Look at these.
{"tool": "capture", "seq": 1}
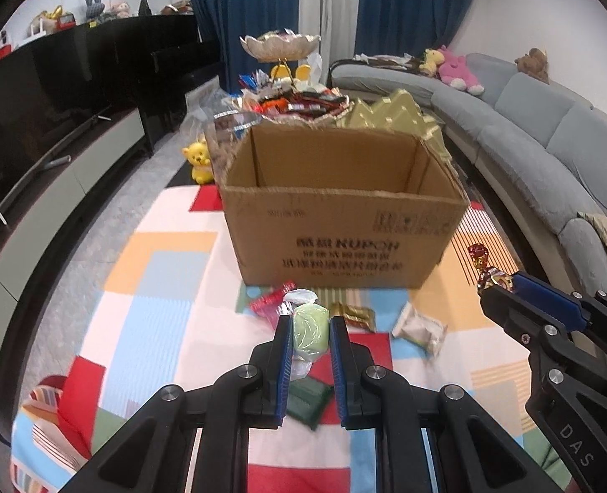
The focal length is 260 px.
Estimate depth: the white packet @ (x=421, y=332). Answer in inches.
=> Close to 9.9 in.
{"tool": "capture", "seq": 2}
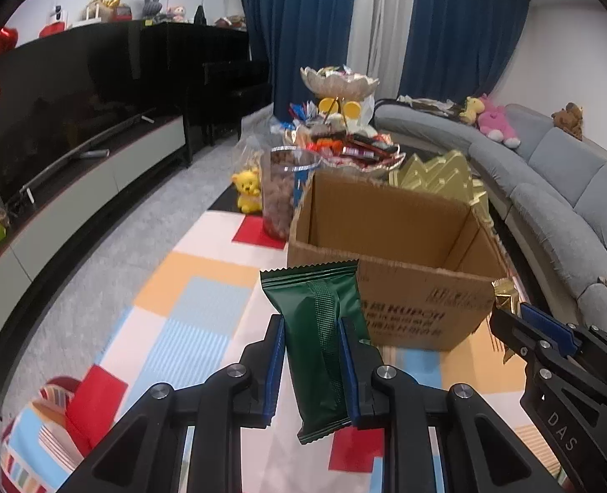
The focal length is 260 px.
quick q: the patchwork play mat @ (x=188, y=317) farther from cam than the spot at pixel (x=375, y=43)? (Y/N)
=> N
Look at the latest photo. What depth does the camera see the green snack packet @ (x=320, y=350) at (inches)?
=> The camera is 4.6 in from the green snack packet @ (x=320, y=350).
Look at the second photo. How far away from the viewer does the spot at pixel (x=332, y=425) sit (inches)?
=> I'd say 4.1 in.
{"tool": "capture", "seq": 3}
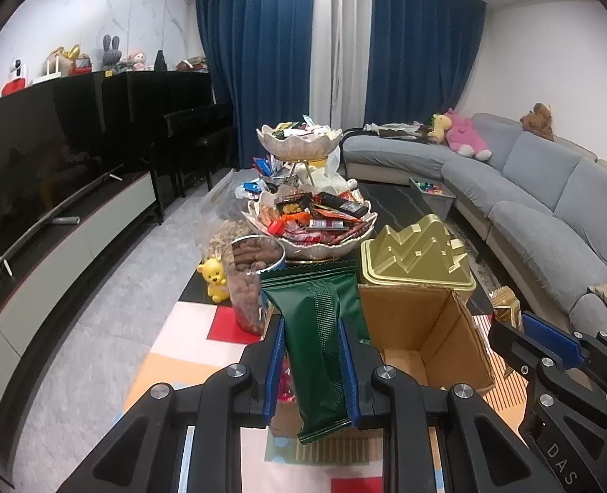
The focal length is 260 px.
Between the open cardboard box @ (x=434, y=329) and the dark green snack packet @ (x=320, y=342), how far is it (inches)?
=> 11.4 in or so.
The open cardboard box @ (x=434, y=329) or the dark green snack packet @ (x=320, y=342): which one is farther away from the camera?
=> The open cardboard box, it's more distant.
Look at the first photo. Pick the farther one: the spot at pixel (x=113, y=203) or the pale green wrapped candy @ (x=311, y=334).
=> The spot at pixel (x=113, y=203) is the farther one.
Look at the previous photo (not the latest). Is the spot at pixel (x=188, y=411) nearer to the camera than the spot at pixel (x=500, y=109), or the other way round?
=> Pretty sure it's the spot at pixel (x=188, y=411).
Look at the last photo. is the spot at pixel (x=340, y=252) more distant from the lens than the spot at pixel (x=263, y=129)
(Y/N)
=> N
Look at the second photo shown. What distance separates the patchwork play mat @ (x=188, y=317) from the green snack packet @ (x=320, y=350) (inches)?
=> I get 10.6 in.
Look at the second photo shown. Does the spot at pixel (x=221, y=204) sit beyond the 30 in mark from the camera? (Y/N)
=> N
